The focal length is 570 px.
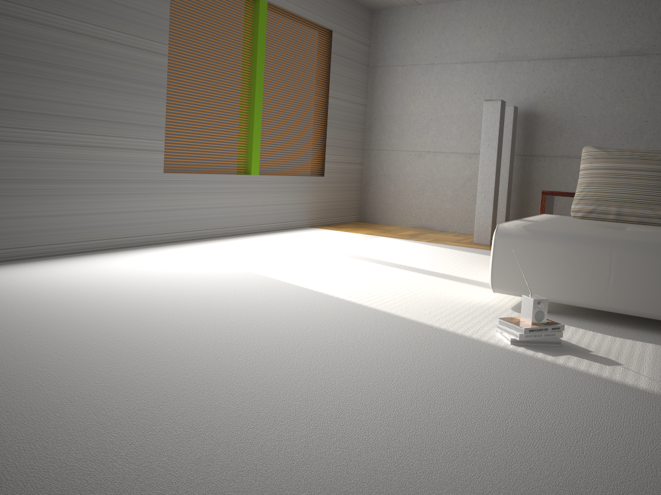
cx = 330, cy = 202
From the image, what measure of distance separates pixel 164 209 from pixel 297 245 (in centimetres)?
134

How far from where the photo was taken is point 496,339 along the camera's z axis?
289 centimetres

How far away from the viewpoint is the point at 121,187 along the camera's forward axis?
16.0 ft

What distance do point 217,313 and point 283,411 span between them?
1.24m

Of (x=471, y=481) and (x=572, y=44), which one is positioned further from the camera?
(x=572, y=44)

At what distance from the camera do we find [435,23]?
26.0 feet

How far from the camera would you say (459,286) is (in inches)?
164

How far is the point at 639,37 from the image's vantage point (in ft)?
21.8

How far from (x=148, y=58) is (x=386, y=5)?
424cm

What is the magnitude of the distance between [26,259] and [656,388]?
160 inches

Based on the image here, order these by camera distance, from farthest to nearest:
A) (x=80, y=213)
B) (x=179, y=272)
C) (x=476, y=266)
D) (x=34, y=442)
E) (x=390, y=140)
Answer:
(x=390, y=140)
(x=476, y=266)
(x=80, y=213)
(x=179, y=272)
(x=34, y=442)

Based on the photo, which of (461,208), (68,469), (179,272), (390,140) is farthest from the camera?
(390,140)

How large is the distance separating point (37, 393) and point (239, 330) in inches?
39.6

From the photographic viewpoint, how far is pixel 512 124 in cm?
706

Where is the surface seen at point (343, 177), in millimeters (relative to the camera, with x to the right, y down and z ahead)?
(188, -346, 8099)

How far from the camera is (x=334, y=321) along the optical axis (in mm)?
3047

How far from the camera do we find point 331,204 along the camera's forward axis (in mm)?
7879

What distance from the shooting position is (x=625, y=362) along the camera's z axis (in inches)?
104

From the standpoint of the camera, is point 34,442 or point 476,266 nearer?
point 34,442

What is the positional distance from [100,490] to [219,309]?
176 cm

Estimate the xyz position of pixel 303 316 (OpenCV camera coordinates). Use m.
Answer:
(-0.15, 0.62, 3.11)

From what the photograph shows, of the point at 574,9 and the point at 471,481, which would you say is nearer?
the point at 471,481

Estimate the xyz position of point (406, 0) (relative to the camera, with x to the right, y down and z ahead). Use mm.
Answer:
(1054, -2774, 7865)
